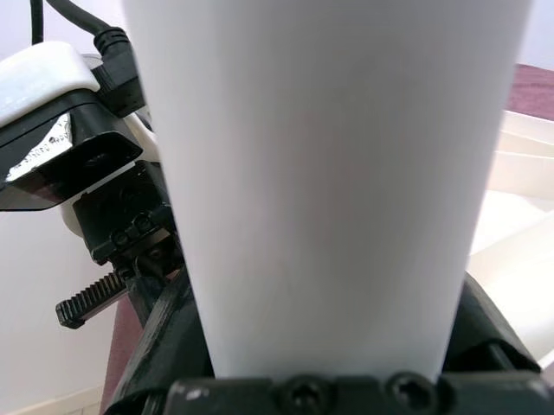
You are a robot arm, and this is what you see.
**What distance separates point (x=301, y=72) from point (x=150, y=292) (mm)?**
109

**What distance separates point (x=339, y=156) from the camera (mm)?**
47

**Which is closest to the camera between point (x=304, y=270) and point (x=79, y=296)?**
point (x=304, y=270)

